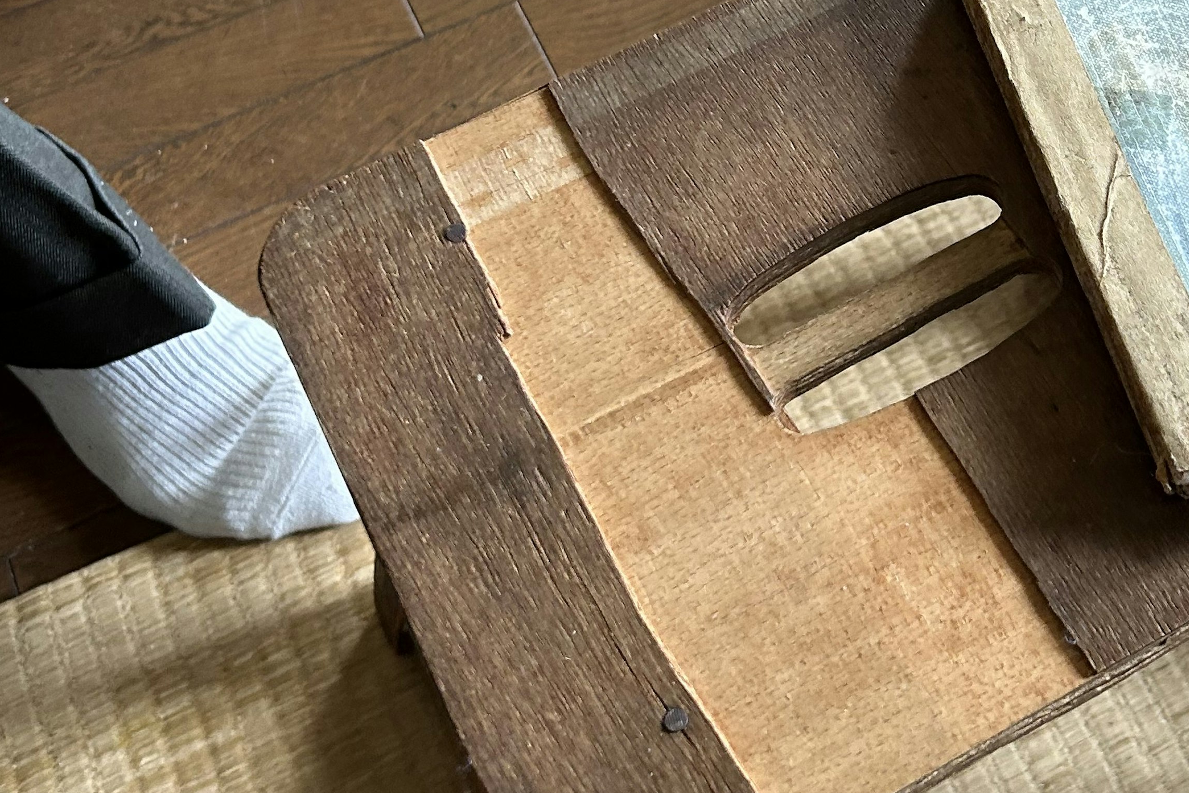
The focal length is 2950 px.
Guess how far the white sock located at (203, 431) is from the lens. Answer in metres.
1.013 m

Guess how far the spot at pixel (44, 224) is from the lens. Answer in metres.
0.956 m

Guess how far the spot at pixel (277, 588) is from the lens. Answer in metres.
1.022 m

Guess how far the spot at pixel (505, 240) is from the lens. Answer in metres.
0.829 m

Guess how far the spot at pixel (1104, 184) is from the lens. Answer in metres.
0.815 m

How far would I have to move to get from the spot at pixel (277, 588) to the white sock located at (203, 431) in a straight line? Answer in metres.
0.061 m

